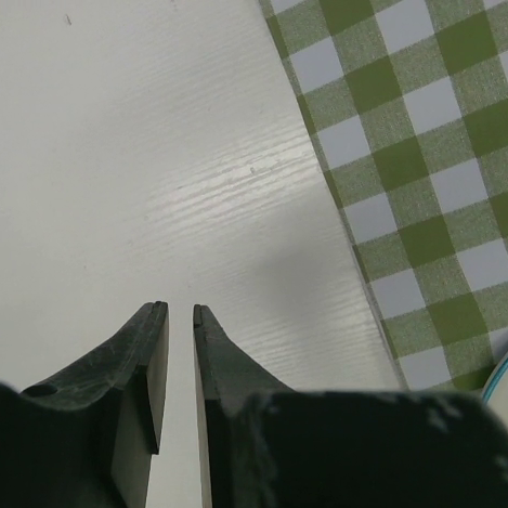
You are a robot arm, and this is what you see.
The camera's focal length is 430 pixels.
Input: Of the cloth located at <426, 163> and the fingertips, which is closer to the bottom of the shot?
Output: The fingertips.
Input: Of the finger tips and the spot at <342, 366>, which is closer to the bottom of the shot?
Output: The spot at <342, 366>.
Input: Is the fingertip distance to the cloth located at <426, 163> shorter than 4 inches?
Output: No.
